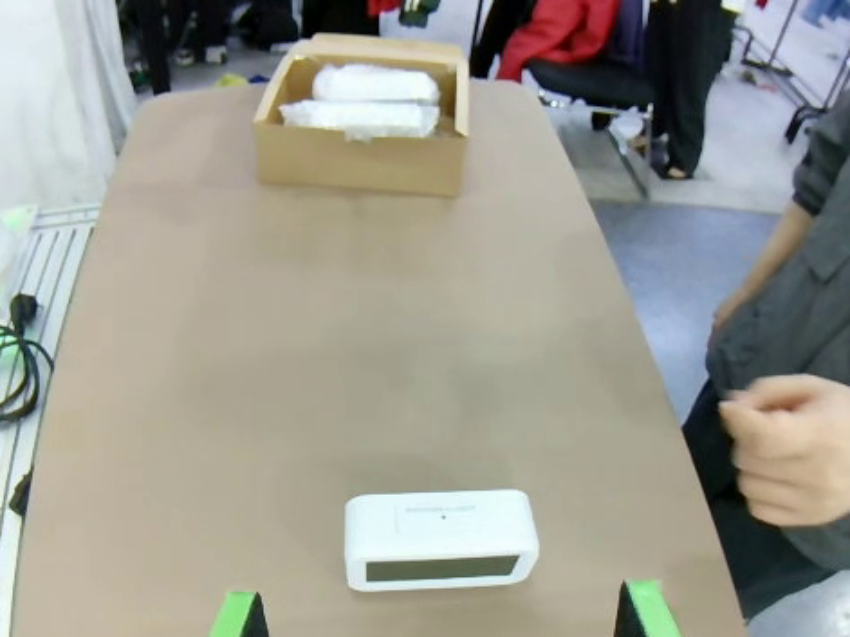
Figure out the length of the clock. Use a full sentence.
The longest measurement of the clock is around 5.2 inches.
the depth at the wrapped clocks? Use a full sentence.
Along the camera's viewing axis, the wrapped clocks are 29.2 inches out.
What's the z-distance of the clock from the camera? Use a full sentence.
The camera is separated from the clock by 17.3 inches.
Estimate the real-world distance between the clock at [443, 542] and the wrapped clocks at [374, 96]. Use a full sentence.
The estimated distance from the wrapped clocks to the clock is 22.5 inches.
